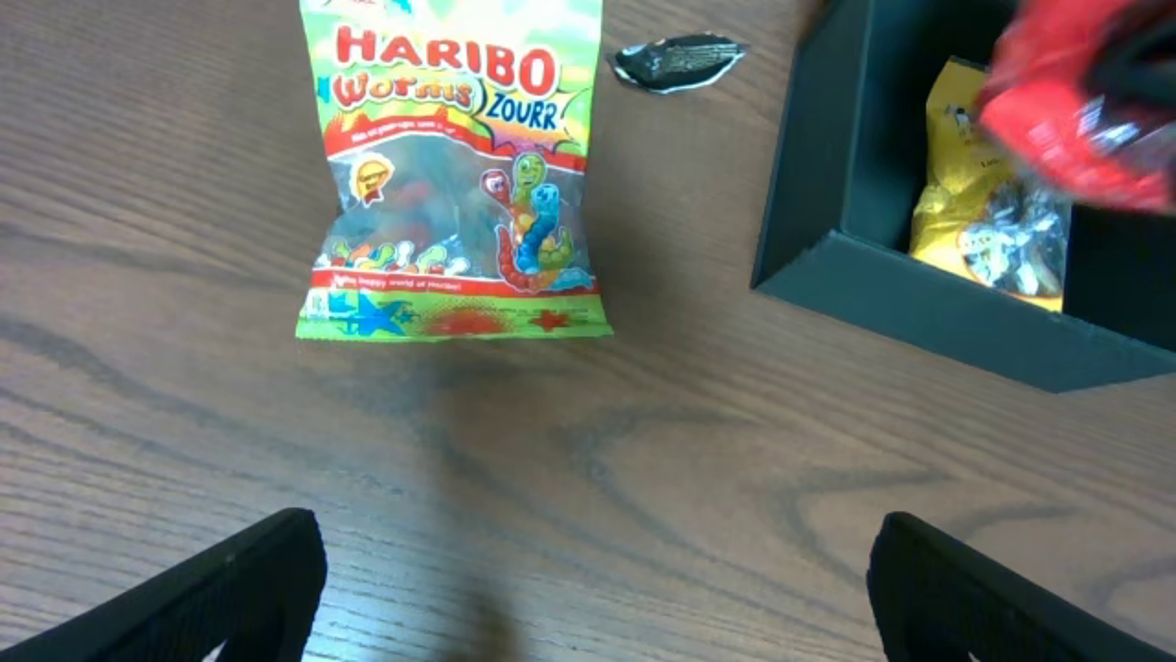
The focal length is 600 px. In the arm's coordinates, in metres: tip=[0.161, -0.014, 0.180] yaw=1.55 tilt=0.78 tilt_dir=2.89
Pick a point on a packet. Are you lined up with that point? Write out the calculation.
Packet: at (454, 79)
Where the gripper would land if it went straight down: (496, 521)
Gap right in the picture ≈ -0.034 m
Gap up in the picture ≈ 0.198 m
Picture right, in the arm's axes = (cos(yaw), sin(yaw)) = (cos(1.55), sin(1.55)) = (0.021, 1.000)
Picture up, in the arm's axes = (-sin(yaw), cos(yaw)) = (-1.000, 0.021)
Move = gap right × picture right + gap up × picture up = -0.034 × (0.021, 1.000) + 0.198 × (-1.000, 0.021) = (-0.199, -0.030) m
Target = tip + move = (0.161, -0.014) + (-0.199, -0.030) = (-0.038, -0.044) m
Distance to move = √((-0.199)² + (-0.030)²) = 0.201 m
Lined up (within 0.02 m)? 0.201 ≥ 0.02, so no
